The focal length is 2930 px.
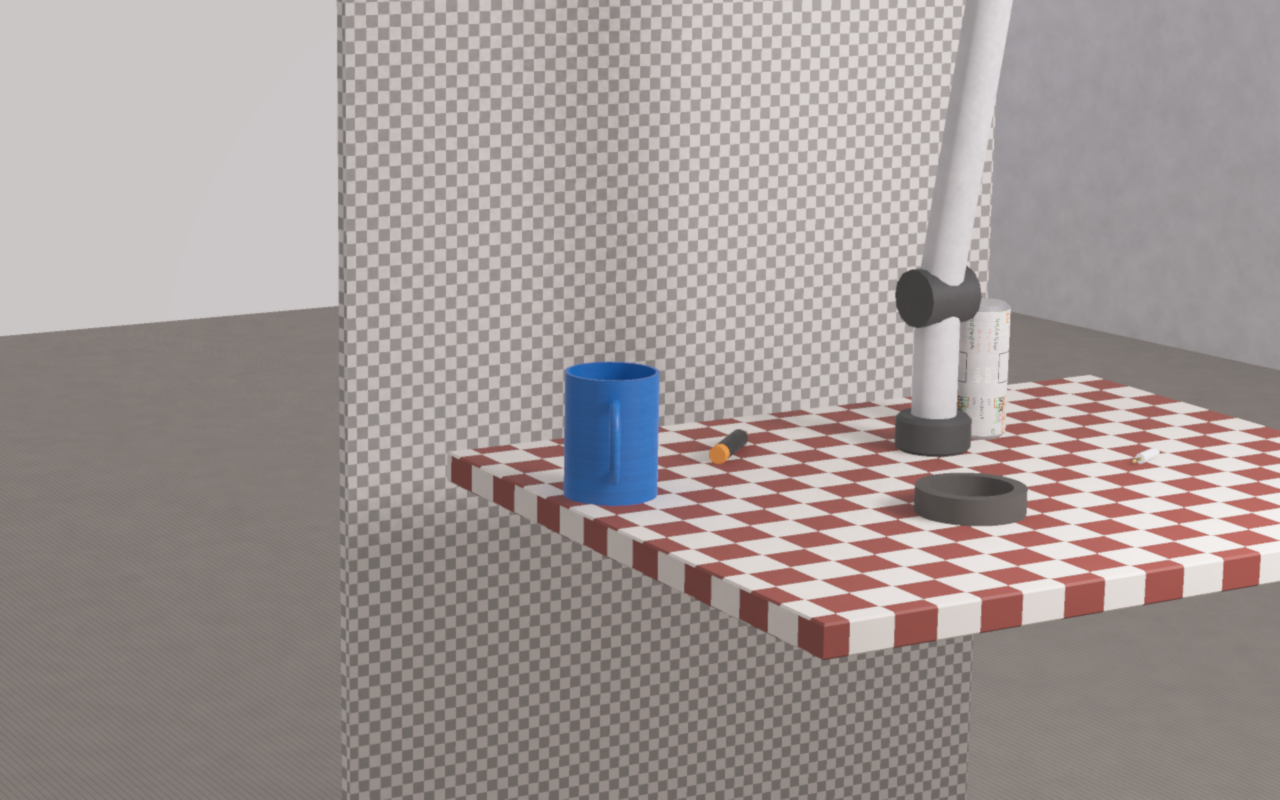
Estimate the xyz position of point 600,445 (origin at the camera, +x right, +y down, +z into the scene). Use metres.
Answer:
(-0.035, 0.040, 2.604)

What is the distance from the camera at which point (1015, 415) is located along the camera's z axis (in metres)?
2.999

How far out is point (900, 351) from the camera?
130.52 inches

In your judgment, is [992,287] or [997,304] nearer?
[997,304]

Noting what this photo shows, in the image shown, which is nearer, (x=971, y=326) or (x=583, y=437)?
(x=583, y=437)

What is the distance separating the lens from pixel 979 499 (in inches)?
100.83

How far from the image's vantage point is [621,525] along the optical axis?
8.363 feet

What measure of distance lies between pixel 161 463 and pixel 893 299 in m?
2.753

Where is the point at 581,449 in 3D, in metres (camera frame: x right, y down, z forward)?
(-0.052, 0.044, 2.613)

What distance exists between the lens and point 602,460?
2606 millimetres

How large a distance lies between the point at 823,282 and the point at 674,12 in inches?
14.32

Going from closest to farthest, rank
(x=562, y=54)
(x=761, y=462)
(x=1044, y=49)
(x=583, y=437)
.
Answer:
(x=583, y=437)
(x=761, y=462)
(x=562, y=54)
(x=1044, y=49)

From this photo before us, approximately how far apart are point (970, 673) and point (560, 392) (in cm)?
68.6

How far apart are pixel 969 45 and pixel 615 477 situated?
0.529 meters

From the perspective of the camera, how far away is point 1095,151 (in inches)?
282.15

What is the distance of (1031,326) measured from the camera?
727.1cm

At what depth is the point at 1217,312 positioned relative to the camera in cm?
692.4
